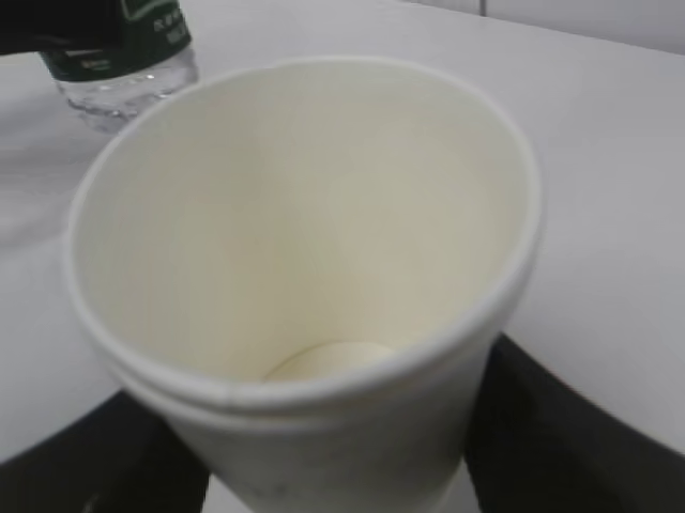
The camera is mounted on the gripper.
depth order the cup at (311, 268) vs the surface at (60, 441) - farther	the cup at (311, 268)
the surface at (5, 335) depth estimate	23.5 centimeters
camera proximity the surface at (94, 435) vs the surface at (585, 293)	the surface at (94, 435)
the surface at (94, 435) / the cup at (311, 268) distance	7.3 centimeters
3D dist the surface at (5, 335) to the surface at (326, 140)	20.1 centimeters
